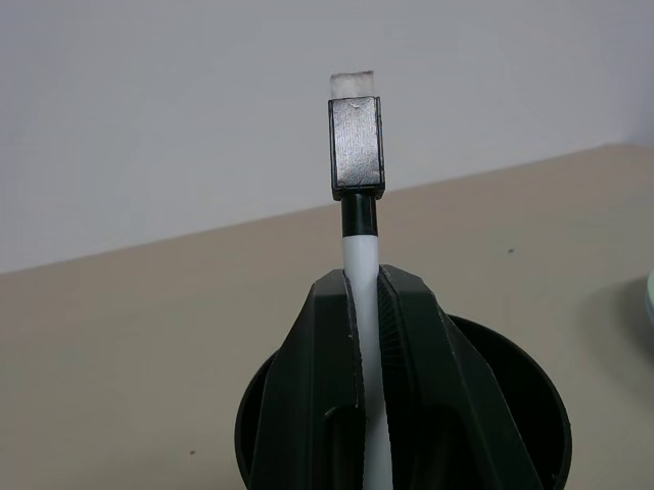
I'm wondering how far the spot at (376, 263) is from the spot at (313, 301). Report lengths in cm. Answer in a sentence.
Between the spot at (313, 301) and the spot at (376, 263), the distance is 2.7cm.
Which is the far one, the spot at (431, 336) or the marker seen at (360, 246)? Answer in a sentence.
Depth comparison of the spot at (431, 336) and the marker seen at (360, 246): the farther is the marker seen at (360, 246).
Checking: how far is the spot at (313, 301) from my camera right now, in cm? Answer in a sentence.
The spot at (313, 301) sits 7.5cm from the camera.
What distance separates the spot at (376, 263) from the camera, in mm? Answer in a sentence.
Looking through the camera, the spot at (376, 263) is about 98mm away.
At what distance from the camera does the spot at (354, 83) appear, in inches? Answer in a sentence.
The camera is separated from the spot at (354, 83) by 4.2in.
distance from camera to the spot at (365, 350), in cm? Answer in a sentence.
In this image, the depth of the spot at (365, 350) is roughly 8.9cm.
